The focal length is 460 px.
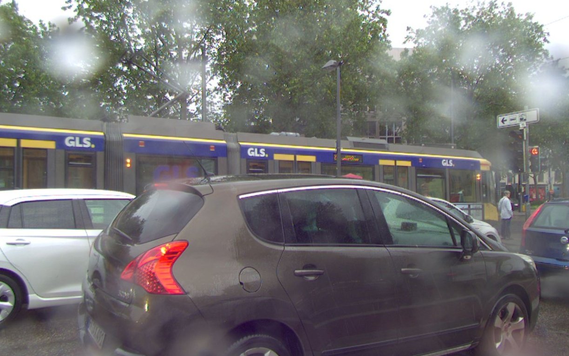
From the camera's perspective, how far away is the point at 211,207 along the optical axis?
2825mm

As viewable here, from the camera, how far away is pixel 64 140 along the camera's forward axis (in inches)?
415

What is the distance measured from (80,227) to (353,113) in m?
46.0

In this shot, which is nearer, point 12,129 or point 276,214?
point 276,214

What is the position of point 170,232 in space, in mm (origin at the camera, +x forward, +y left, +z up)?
(2625, 670, -305)

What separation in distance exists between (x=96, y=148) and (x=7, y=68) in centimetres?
4040

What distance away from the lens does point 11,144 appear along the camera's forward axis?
10025 mm

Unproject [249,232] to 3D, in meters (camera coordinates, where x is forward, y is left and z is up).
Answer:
(2.80, 0.22, -0.32)

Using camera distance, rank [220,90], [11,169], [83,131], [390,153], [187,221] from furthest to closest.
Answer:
[220,90], [390,153], [83,131], [11,169], [187,221]

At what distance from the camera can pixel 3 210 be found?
4.95 meters

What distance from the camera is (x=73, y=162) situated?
1062 centimetres

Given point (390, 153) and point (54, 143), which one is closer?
point (54, 143)

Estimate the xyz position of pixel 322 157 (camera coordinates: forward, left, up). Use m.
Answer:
(14.78, -1.18, 0.64)

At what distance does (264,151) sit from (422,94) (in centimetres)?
3830

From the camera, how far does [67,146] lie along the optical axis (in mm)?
10605

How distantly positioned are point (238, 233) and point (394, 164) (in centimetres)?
1423

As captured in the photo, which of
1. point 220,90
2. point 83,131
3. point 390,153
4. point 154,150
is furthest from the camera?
point 220,90

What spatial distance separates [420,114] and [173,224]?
45.3m

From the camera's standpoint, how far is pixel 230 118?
44703 mm

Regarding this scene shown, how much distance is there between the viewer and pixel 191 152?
12.5 meters

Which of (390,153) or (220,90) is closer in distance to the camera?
(390,153)

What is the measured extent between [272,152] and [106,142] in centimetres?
488

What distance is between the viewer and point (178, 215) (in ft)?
8.00
